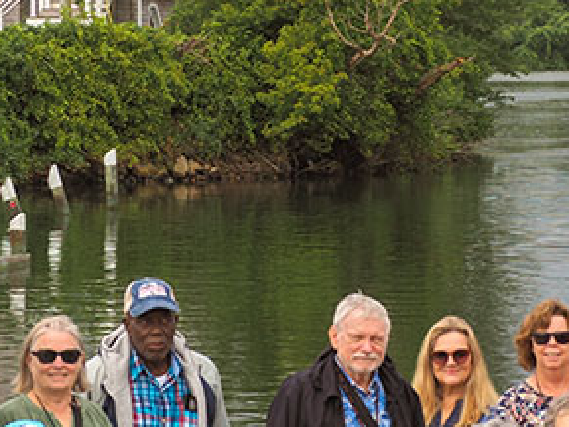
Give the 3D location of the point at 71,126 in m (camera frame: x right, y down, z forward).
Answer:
(-5.64, -2.29, 52.85)

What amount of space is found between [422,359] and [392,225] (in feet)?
113

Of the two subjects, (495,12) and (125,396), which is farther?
(495,12)

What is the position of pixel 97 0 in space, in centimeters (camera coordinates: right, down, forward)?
(-617, -702, 6595)

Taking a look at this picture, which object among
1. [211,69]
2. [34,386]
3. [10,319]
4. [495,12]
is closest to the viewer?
[34,386]

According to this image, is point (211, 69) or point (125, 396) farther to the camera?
point (211, 69)

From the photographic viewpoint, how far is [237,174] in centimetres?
5613

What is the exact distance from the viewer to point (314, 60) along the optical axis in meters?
56.1

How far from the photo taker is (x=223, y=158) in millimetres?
56239

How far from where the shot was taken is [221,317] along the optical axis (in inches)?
1094

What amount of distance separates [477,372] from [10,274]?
24.8 metres

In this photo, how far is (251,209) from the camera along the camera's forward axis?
46.0 meters

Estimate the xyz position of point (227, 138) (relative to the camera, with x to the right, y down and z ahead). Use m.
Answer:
(-1.62, -2.12, 56.36)

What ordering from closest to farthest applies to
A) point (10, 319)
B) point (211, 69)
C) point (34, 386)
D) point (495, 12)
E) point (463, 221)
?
point (34, 386) < point (10, 319) < point (463, 221) < point (211, 69) < point (495, 12)

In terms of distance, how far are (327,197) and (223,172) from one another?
661cm

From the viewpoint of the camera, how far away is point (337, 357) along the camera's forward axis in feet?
22.8

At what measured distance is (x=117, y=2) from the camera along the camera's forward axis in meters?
68.1

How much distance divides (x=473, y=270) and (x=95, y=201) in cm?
1643

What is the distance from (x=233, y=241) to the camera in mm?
38383

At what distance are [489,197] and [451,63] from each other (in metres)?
9.26

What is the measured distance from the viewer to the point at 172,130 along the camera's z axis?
2180 inches

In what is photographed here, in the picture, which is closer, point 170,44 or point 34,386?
point 34,386

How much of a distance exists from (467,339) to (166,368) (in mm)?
1253
